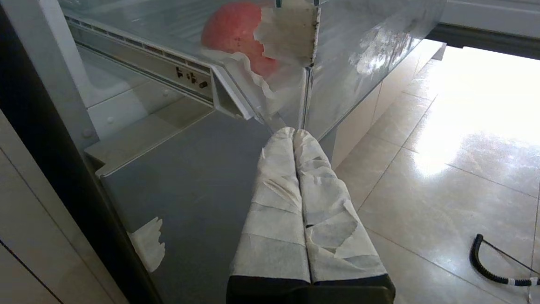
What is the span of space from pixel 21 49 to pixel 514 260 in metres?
1.504

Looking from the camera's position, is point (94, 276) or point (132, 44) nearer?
point (132, 44)

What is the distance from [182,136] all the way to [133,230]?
0.133m

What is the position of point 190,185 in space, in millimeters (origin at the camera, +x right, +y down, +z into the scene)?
(-109, 46, 414)

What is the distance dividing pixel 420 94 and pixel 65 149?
2133 mm

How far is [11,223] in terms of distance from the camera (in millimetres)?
340

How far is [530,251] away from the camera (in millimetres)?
1150

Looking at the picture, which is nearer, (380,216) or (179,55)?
(179,55)

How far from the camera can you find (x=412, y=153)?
5.230ft

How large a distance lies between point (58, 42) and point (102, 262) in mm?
360

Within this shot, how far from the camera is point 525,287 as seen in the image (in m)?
1.044

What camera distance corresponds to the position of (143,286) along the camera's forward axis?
1.623 ft

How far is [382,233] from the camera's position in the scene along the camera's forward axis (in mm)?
1231

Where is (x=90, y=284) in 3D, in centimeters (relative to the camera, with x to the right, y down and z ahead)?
(-28.8, 21.3, 47.6)

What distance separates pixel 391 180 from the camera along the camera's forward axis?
57.05 inches

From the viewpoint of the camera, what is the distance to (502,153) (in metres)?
1.590

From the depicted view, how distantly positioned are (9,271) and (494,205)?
5.319 ft

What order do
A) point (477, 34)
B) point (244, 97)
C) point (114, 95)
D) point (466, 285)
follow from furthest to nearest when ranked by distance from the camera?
point (466, 285), point (477, 34), point (114, 95), point (244, 97)

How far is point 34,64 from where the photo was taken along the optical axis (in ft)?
0.905

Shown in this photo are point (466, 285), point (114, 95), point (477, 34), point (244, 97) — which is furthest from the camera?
point (466, 285)

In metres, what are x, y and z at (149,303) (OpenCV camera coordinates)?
(-0.219, 0.276, 0.544)

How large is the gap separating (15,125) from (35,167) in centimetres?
5.7
